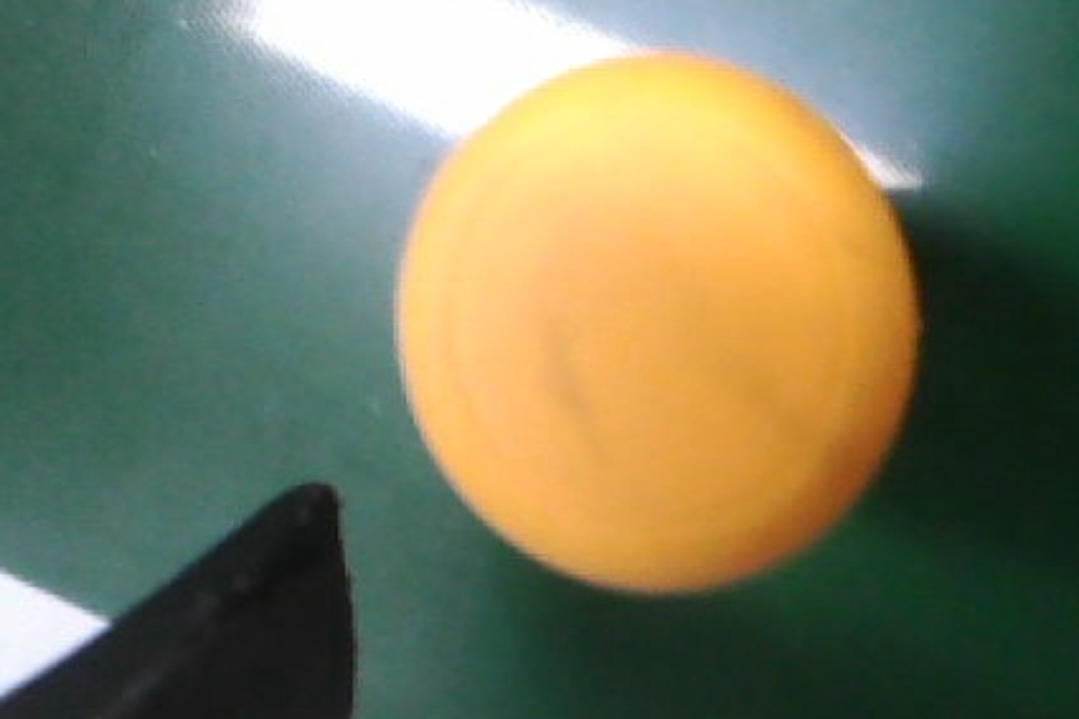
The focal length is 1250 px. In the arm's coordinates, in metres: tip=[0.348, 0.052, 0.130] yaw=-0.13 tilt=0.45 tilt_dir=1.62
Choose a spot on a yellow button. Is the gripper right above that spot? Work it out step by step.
Yellow button: at (661, 298)
Spot straight below the gripper: (755, 577)
Offset right in the picture: about -0.005 m
Offset up in the picture: about 0.026 m
Picture right, in the arm's axes = (cos(yaw), sin(yaw)) = (cos(-0.13), sin(-0.13)) = (0.992, -0.130)
Picture up, in the arm's axes = (-sin(yaw), cos(yaw)) = (0.130, 0.992)
Move = offset right * picture right + offset up * picture up = -0.005 * (0.992, -0.130) + 0.026 * (0.130, 0.992) = (-0.002, 0.026) m
New position = tip + move = (0.348, 0.052) + (-0.002, 0.026) = (0.346, 0.078) m
Distance to move = sqrt((-0.002)^2 + 0.026^2) = 0.026 m
Lined up (within 0.02 m)? 0.026 >= 0.02, so no
